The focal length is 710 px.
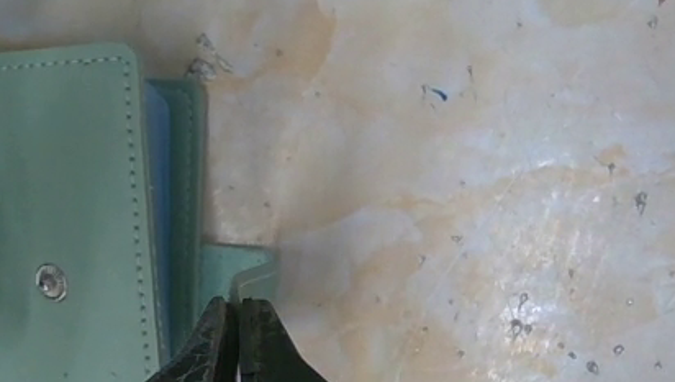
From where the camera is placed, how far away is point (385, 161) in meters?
0.178

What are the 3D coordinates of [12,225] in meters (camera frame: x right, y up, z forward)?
(-0.076, -0.008, 0.158)

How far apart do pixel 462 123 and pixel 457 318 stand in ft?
0.161

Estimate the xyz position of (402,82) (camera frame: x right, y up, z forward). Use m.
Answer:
(0.015, 0.026, 0.175)

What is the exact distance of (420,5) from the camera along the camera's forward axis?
17.2cm

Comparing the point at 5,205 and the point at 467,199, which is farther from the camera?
the point at 467,199

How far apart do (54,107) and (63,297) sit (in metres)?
0.044

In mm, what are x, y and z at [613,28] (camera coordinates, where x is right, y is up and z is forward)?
(62, 37, 170)

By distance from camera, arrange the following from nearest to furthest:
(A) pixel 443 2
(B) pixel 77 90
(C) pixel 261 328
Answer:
(C) pixel 261 328 < (B) pixel 77 90 < (A) pixel 443 2

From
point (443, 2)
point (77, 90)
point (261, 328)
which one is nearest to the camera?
point (261, 328)

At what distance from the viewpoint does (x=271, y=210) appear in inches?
7.13

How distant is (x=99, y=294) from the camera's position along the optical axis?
0.512ft

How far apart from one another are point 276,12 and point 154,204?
0.055 m

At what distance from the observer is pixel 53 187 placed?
0.505 feet

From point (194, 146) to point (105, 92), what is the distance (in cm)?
3.5

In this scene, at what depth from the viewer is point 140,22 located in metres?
0.176

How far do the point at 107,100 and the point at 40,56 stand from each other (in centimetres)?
1.9

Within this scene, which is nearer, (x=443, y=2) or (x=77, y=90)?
(x=77, y=90)

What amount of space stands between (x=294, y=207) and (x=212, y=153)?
0.082 feet

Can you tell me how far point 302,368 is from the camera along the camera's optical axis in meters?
0.103

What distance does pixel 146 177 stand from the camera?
0.150 m

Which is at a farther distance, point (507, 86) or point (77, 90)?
point (507, 86)

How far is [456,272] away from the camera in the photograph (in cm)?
18.0
